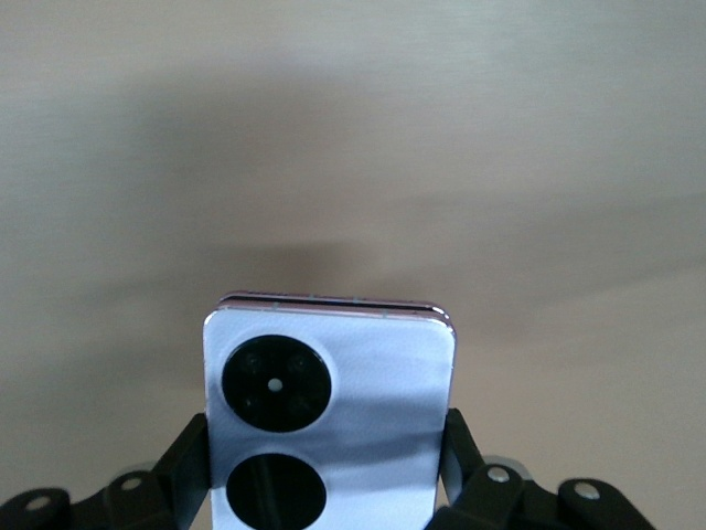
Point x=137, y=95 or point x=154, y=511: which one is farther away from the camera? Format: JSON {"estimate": "point x=137, y=95"}
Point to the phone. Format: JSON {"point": [332, 414]}
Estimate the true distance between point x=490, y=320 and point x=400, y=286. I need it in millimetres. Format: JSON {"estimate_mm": 57}
